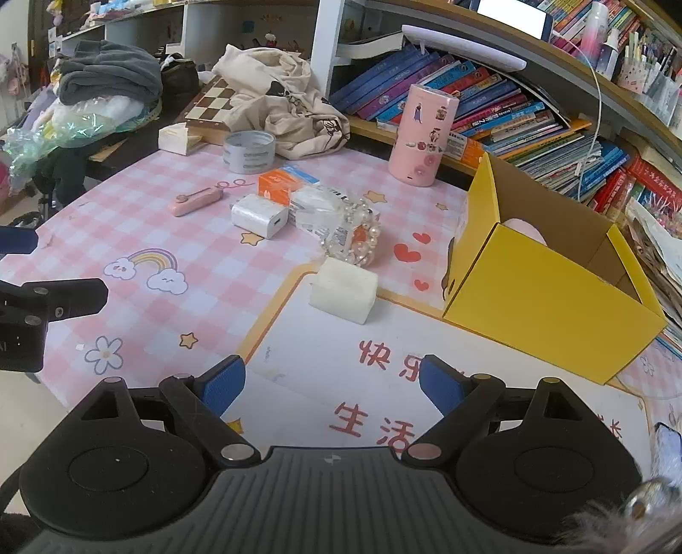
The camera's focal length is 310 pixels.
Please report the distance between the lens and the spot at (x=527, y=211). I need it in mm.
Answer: I'd estimate 384mm.
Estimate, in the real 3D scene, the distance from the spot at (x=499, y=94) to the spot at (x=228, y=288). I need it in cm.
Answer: I'd say 58.8cm.
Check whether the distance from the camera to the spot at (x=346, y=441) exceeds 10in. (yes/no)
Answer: no
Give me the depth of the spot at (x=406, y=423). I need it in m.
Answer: Roughly 0.222m.
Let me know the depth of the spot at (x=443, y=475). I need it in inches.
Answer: I'd say 1.8in.
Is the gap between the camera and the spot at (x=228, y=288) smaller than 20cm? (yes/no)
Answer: no
